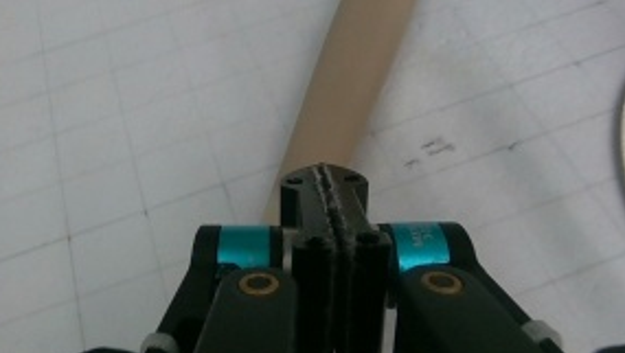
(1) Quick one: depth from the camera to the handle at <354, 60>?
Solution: 151mm
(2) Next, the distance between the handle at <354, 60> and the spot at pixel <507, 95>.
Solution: 49mm
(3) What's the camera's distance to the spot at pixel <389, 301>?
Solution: 80mm
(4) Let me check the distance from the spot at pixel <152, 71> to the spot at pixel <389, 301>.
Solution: 123mm
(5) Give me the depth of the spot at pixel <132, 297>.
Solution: 125mm
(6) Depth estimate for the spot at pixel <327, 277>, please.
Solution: 76mm
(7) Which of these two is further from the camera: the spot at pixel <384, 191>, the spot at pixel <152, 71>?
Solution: the spot at pixel <152, 71>
